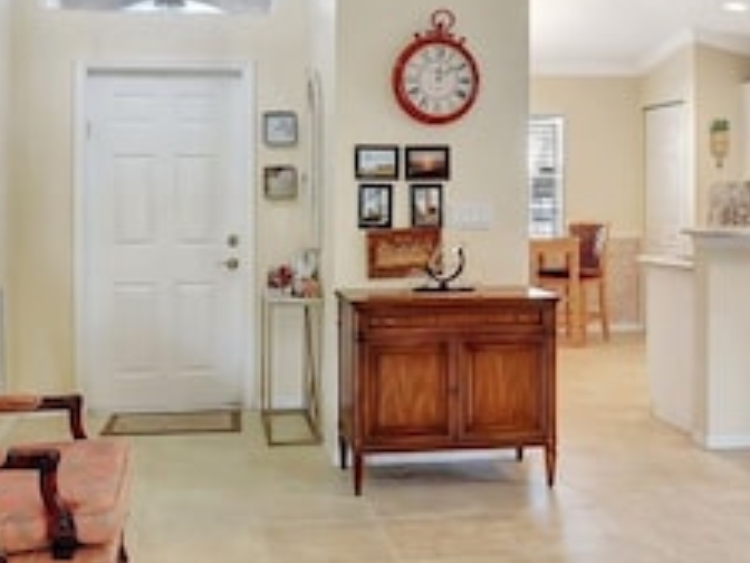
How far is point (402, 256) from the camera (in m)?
4.352
